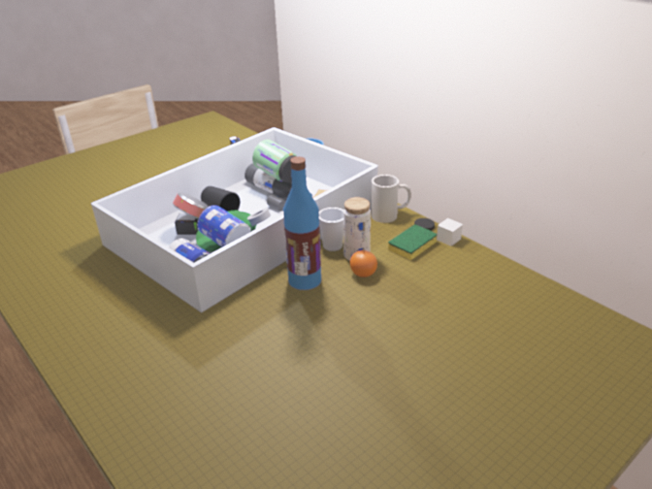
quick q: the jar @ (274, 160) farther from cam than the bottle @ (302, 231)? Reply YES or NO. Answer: YES
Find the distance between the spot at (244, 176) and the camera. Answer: Looks like 1.77 metres.
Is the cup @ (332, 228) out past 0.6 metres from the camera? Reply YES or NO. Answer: YES
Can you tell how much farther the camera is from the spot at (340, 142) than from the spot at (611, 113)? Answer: Depth difference is 0.85 metres.
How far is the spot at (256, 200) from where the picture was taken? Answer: About 1.67 metres from the camera.
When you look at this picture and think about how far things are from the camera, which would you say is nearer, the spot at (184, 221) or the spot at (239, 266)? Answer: That's the spot at (239, 266).
